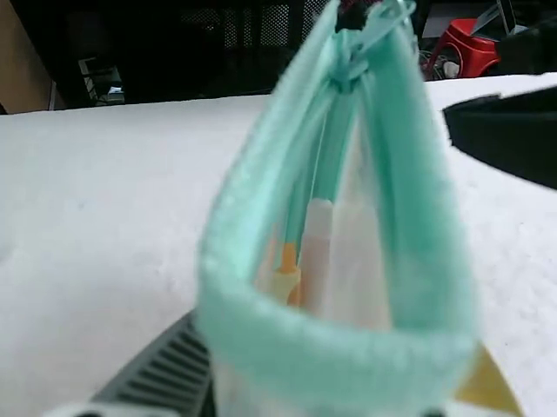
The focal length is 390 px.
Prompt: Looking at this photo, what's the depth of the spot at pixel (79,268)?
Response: ~296mm.

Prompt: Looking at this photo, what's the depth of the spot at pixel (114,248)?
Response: ~310mm.

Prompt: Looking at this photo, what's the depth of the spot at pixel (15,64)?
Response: ~1069mm.

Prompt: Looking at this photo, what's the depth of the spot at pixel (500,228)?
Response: ~346mm.

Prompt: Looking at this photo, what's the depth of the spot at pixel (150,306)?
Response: ~276mm.

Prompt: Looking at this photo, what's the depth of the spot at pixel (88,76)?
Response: ~1639mm.

